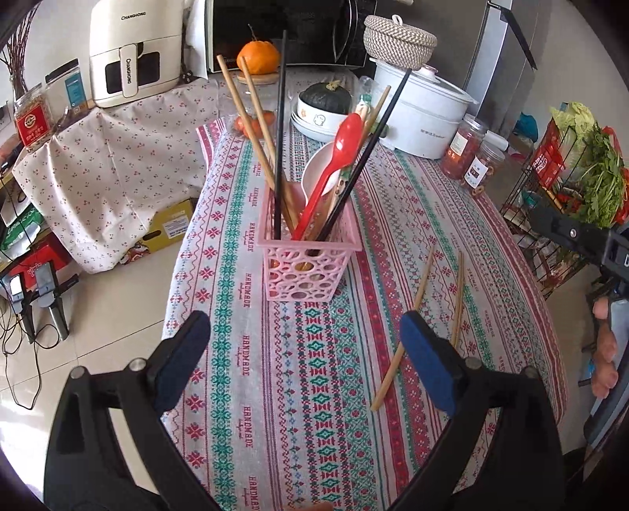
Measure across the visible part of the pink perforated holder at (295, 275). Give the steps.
Real span: about 7.4 cm
Edges: (257, 241), (350, 258)
Span in the image = sqrt((350 - 257)^2 + (258 - 241)^2) = 95 px
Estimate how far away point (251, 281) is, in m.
0.26
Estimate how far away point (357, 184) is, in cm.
38.2
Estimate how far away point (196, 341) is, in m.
0.09
